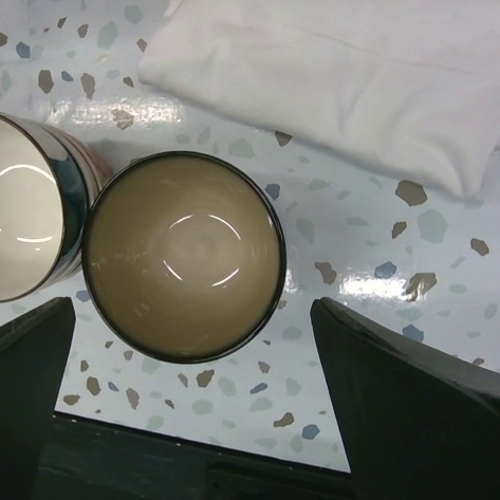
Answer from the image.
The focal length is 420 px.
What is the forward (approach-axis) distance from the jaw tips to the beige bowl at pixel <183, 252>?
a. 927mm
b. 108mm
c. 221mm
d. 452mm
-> b
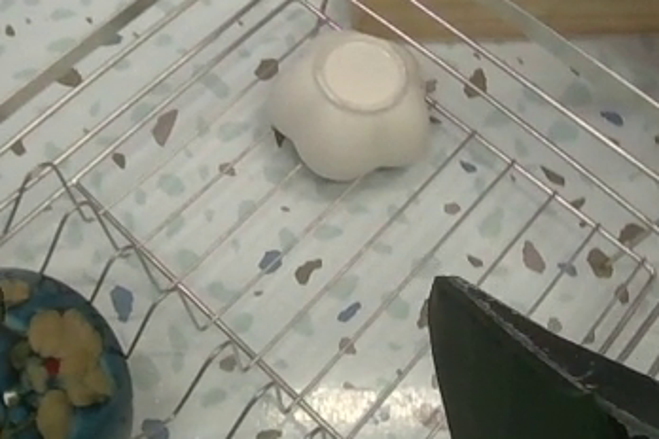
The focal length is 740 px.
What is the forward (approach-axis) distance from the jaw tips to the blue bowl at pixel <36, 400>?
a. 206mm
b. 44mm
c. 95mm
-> b
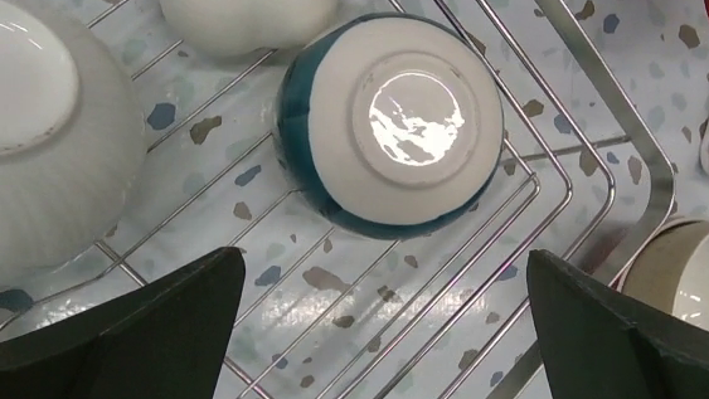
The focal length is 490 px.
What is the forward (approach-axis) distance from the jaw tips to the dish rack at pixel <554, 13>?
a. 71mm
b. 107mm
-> b
